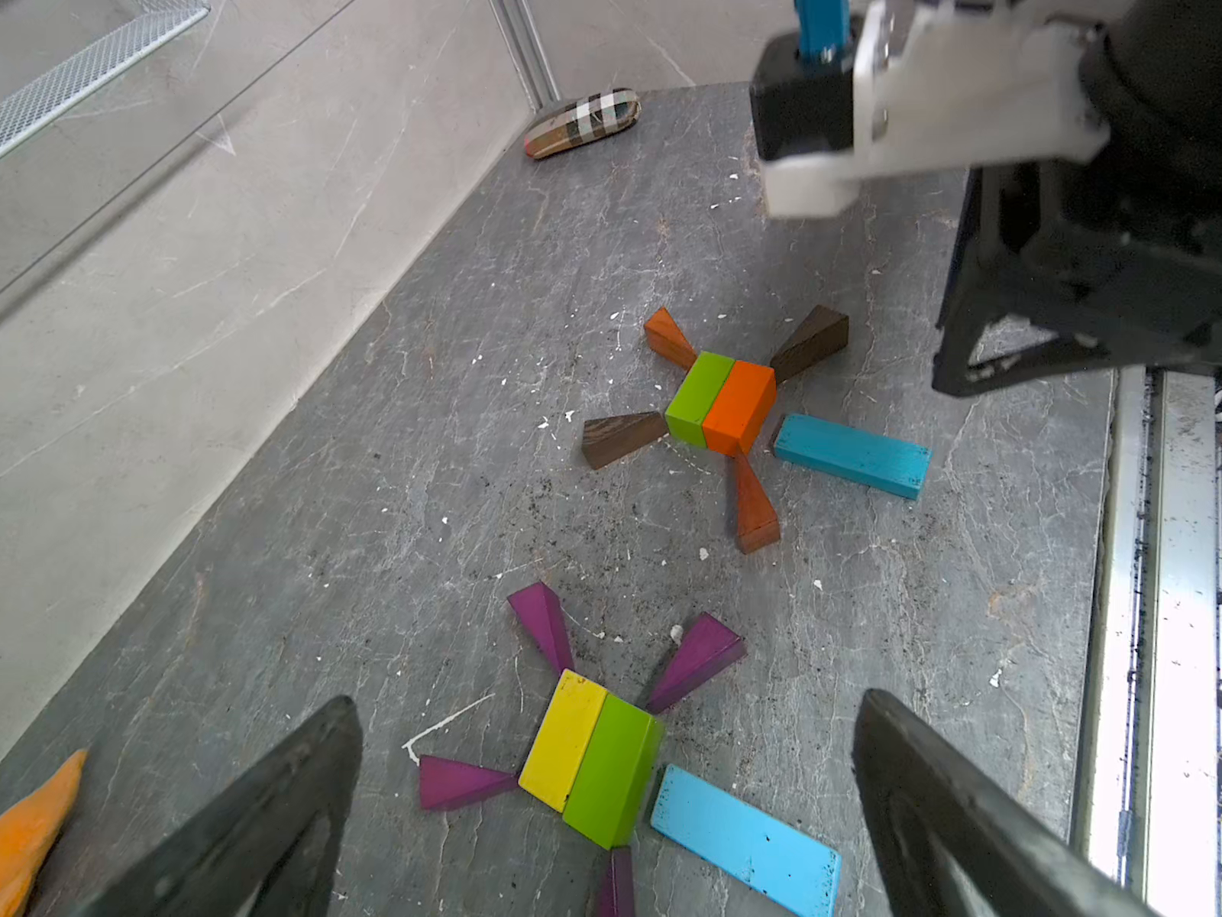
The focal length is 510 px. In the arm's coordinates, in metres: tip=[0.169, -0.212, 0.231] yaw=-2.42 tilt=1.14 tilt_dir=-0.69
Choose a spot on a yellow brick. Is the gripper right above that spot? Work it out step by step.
Yellow brick: pixel (564, 743)
Spot straight below the gripper: (743, 802)
Gap right in the image: about -0.090 m
Gap up in the image: about 0.025 m
Image right, in the arm's axes = (cos(yaw), sin(yaw)) = (cos(-2.42), sin(-2.42)) = (-0.751, -0.661)
Image up, in the arm's axes = (-sin(yaw), cos(yaw)) = (0.661, -0.751)
Move = gap right * image right + gap up * image up = -0.090 * (-0.751, -0.661) + 0.025 * (0.661, -0.751) = (0.084, 0.041) m
New position = tip + move = (0.169, -0.212) + (0.084, 0.041) = (0.253, -0.171) m
Length of the move = sqrt(0.084^2 + 0.041^2) = 0.093 m
Lined up (within 0.02 m)? 0.093 >= 0.02, so no
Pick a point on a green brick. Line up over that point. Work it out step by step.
Green brick: pixel (613, 781)
Spot straight below the gripper: (743, 802)
Gap right in the image: about -0.062 m
Gap up in the image: about 0.008 m
Image right, in the arm's axes = (cos(yaw), sin(yaw)) = (cos(-2.42), sin(-2.42)) = (-0.751, -0.661)
Image up, in the arm's axes = (-sin(yaw), cos(yaw)) = (0.661, -0.751)
Move = gap right * image right + gap up * image up = -0.062 * (-0.751, -0.661) + 0.008 * (0.661, -0.751) = (0.052, 0.035) m
New position = tip + move = (0.169, -0.212) + (0.052, 0.035) = (0.221, -0.177) m
Length of the move = sqrt(0.052^2 + 0.035^2) = 0.063 m
Lined up already (within 0.02 m)? 0.063 >= 0.02, so no
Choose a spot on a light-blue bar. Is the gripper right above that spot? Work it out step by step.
Light-blue bar: pixel (747, 842)
Spot straight below the gripper: (743, 802)
Gap right in the image: about 0.000 m
Gap up in the image: about -0.016 m
Image right, in the arm's axes = (cos(yaw), sin(yaw)) = (cos(-2.42), sin(-2.42)) = (-0.751, -0.661)
Image up, in the arm's axes = (-sin(yaw), cos(yaw)) = (0.661, -0.751)
Move = gap right * image right + gap up * image up = 0.000 * (-0.751, -0.661) + (-0.016) * (0.661, -0.751) = (-0.011, 0.012) m
New position = tip + move = (0.169, -0.212) + (-0.011, 0.012) = (0.158, -0.200) m
Length of the move = sqrt((-0.011)^2 + 0.012^2) = 0.016 m
Lined up (within 0.02 m)? 0.016 < 0.02, so yes
